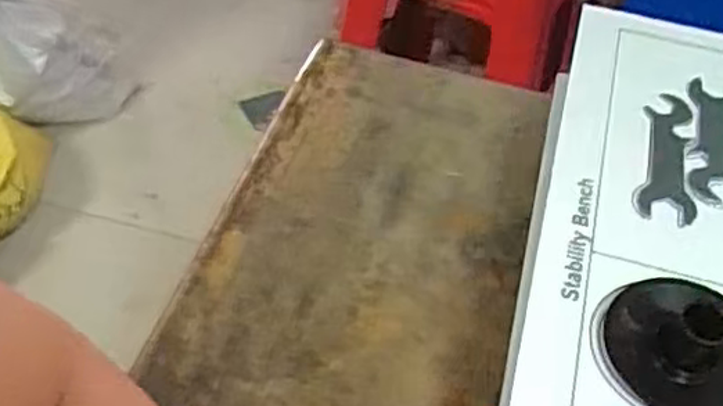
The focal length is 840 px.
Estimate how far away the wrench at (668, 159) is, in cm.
43.8
